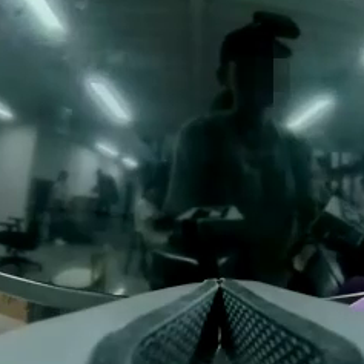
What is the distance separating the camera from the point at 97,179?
2.99m

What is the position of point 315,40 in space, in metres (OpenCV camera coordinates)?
(1.148, -1.248, 1.617)

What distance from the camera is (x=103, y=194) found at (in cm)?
296.9

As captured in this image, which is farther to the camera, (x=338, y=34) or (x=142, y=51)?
(x=142, y=51)

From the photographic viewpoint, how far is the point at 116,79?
256.6 cm

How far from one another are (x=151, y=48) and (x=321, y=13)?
1.57 m

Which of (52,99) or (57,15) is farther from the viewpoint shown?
(52,99)

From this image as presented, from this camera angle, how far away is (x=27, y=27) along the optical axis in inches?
72.16

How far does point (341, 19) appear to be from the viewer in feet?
4.42

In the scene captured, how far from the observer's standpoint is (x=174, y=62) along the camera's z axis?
2221 mm

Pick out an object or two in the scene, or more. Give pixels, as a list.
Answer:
- glossy screen (229,138)

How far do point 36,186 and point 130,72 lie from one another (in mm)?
1863

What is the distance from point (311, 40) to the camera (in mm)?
1626

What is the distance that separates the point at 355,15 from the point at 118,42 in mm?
2134

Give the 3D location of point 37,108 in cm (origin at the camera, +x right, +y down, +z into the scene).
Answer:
(-207.5, -101.3, 299.9)

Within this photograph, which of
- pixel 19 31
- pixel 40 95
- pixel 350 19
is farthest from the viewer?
pixel 40 95

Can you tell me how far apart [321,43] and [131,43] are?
1786 mm

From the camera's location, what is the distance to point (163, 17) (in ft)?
5.65
